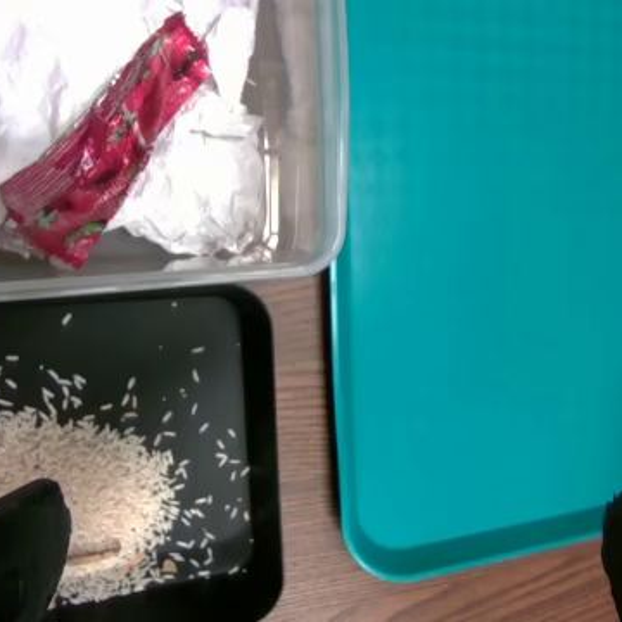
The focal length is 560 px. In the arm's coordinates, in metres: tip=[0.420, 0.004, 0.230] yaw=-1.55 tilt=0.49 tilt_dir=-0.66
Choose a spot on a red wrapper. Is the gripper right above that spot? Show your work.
Red wrapper: at (63, 196)
Where the gripper would land: (205, 339)
Offset right in the picture ≈ -0.064 m
Offset up in the picture ≈ 0.071 m
Picture right, in the arm's axes = (cos(yaw), sin(yaw)) = (cos(-1.55), sin(-1.55)) = (0.021, -1.000)
Picture up, in the arm's axes = (-sin(yaw), cos(yaw)) = (1.000, 0.021)
Move = offset right · picture right + offset up · picture up = -0.064 · (0.021, -1.000) + 0.071 · (1.000, 0.021) = (0.070, 0.065) m
New position = tip + move = (0.420, 0.004) + (0.070, 0.065) = (0.490, 0.069) m
Length of the move = √(0.070² + 0.065²) = 0.096 m
Lined up (within 0.02 m)? 0.096 ≥ 0.02, so no
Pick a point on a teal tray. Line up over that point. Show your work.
Teal tray: at (522, 399)
Where the gripper would land: (205, 339)
Offset right in the picture ≈ 0.215 m
Offset up in the picture ≈ -0.049 m
Picture right, in the arm's axes = (cos(yaw), sin(yaw)) = (cos(-1.55), sin(-1.55)) = (0.021, -1.000)
Picture up, in the arm's axes = (-sin(yaw), cos(yaw)) = (1.000, 0.021)
Move = offset right · picture right + offset up · picture up = 0.215 · (0.021, -1.000) + (-0.049) · (1.000, 0.021) = (-0.044, -0.216) m
New position = tip + move = (0.420, 0.004) + (-0.044, -0.216) = (0.376, -0.212) m
Length of the move = √((-0.044)² + (-0.216)²) = 0.220 m
Lined up to begin with (within 0.02 m)? 0.220 ≥ 0.02, so no
